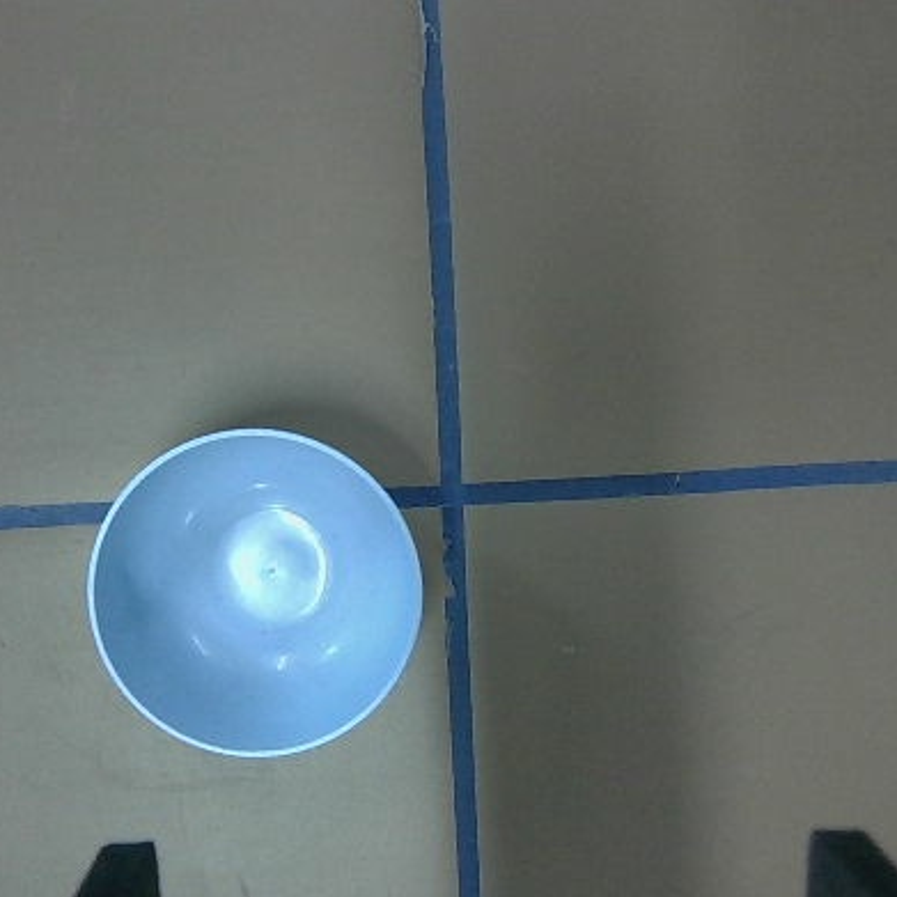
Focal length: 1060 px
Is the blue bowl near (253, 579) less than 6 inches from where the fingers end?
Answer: no
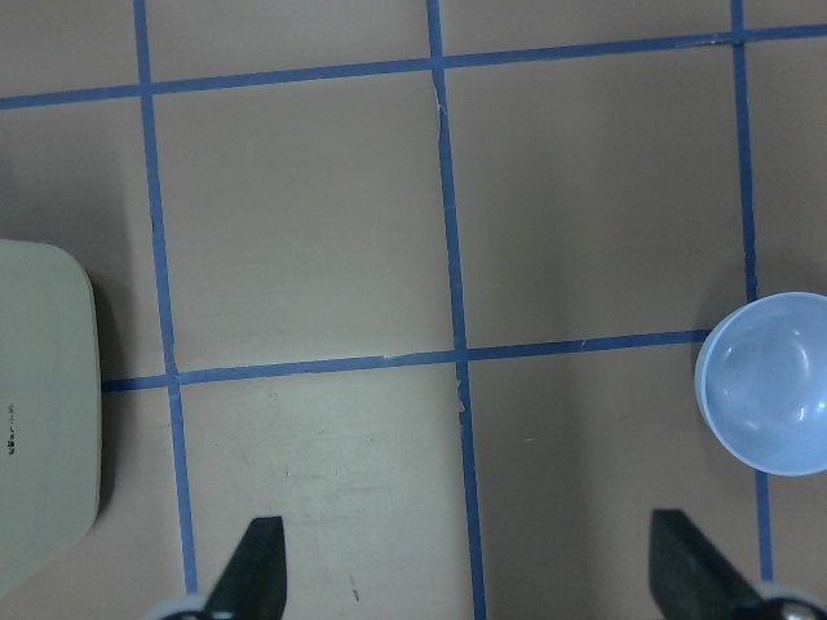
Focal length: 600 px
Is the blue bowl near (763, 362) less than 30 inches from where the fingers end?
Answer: yes
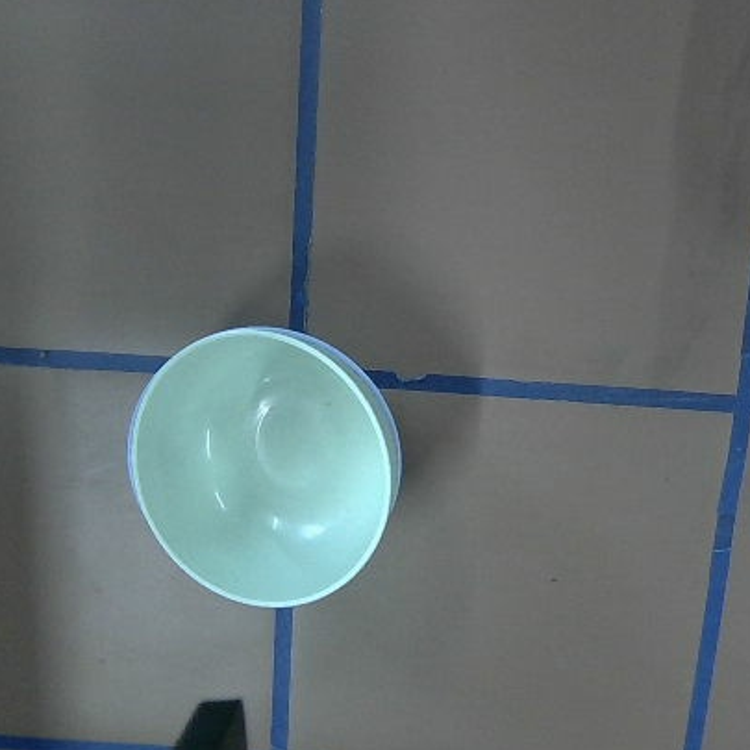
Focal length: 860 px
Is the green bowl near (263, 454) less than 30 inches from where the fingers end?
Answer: yes
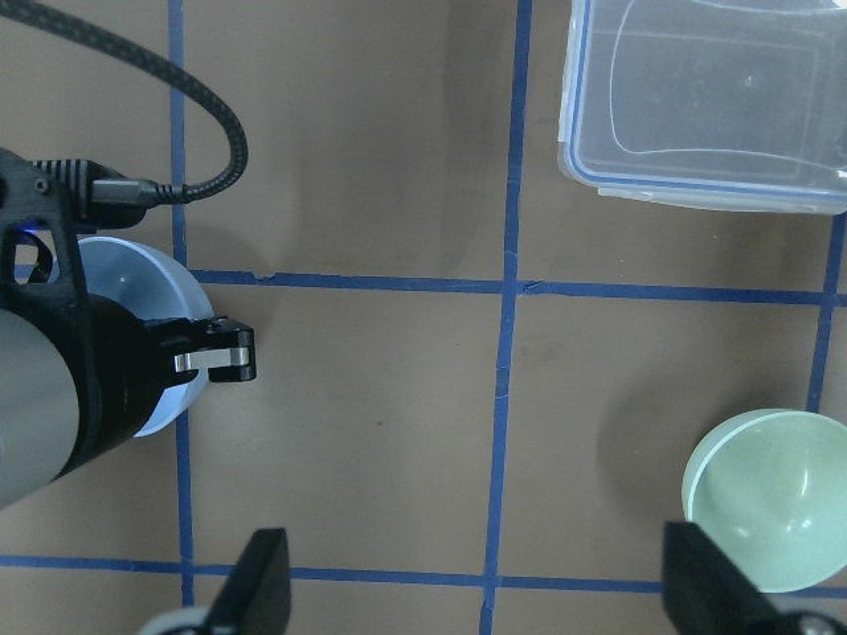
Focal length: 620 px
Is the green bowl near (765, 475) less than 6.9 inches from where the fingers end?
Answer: no
